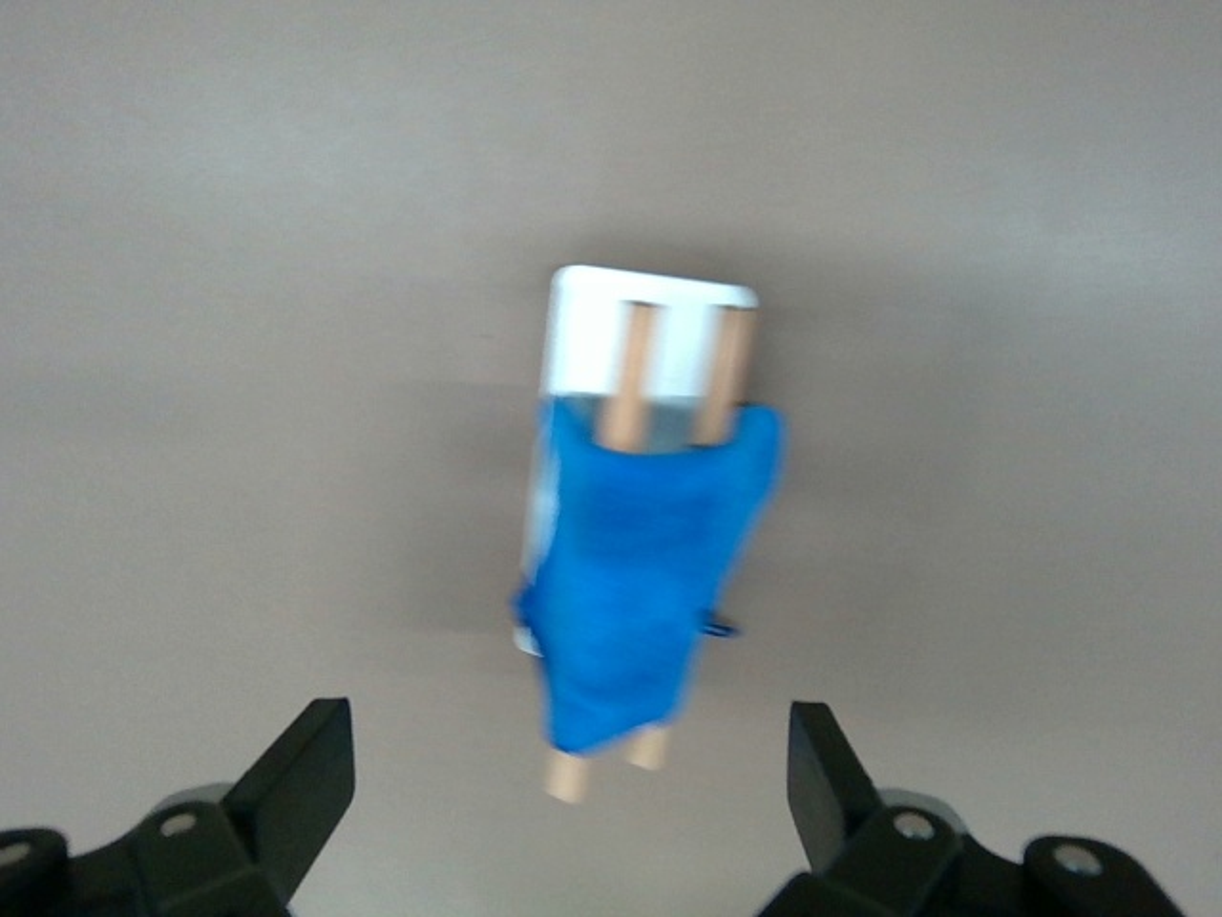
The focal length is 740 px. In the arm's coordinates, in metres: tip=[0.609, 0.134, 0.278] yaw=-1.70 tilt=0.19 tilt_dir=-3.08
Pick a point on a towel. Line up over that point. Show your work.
Towel: at (652, 533)
Going straight down, the gripper lands at: (578, 508)
Error right in the image ≈ 0.032 m
Error up in the image ≈ -0.011 m
Image right, in the arm's axes = (cos(yaw), sin(yaw)) = (cos(-1.70), sin(-1.70)) = (-0.129, -0.992)
Image up, in the arm's axes = (-sin(yaw), cos(yaw)) = (0.992, -0.129)
Move = error right × image right + error up × image up = 0.032 × (-0.129, -0.992) + (-0.011) × (0.992, -0.129) = (-0.015, -0.030) m
New position = tip + move = (0.609, 0.134) + (-0.015, -0.030) = (0.594, 0.104) m
Distance to move = √((-0.015)² + (-0.030)²) = 0.034 m
Lined up before the move (within 0.02 m)? 0.034 ≥ 0.02, so no
